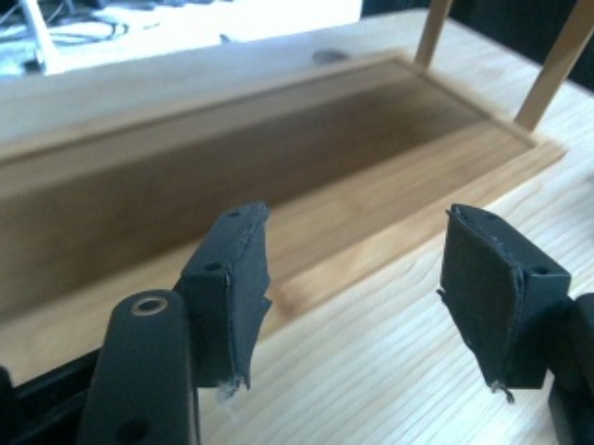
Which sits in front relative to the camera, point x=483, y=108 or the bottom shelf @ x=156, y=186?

Going with the bottom shelf @ x=156, y=186.

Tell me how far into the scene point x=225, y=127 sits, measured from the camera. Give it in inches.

The depth is 13.5 inches.

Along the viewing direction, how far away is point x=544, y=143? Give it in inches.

Looks like 14.3 inches.

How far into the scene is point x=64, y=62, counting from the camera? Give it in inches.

Approximately 61.0 inches.

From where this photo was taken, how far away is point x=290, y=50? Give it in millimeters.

Point x=290, y=50 sits about 460 millimeters away.

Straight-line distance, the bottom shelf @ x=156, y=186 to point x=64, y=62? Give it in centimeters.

It comes to 158.8 centimeters.

